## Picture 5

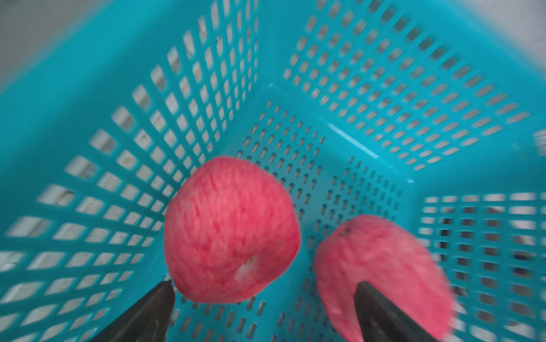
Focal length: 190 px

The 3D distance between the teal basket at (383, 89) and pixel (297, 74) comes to seventy-three millimetres.
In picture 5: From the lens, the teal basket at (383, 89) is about one hundred fifty-two millimetres away.
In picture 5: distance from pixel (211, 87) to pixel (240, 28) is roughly thirty-eight millimetres
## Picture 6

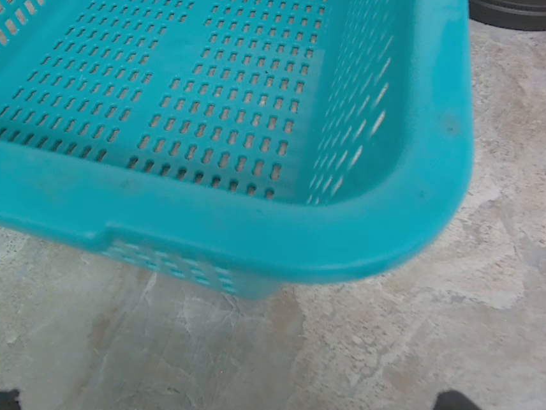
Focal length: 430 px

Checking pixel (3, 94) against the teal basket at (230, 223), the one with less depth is the teal basket at (230, 223).
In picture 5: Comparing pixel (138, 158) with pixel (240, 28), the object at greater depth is pixel (240, 28).
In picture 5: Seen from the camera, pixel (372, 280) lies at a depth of one hundred one millimetres.
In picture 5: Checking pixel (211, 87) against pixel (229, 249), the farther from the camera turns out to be pixel (211, 87).
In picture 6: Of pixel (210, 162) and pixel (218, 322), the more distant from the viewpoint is pixel (210, 162).
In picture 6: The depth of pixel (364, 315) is one hundred seventy-two millimetres.
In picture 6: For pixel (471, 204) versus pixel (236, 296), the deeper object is pixel (471, 204).
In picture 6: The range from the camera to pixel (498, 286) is one hundred eighty-one millimetres.
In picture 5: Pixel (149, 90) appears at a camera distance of seventy-five millimetres.
